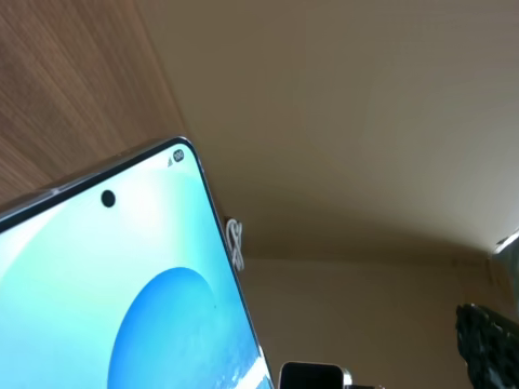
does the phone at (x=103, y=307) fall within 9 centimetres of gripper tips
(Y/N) Y
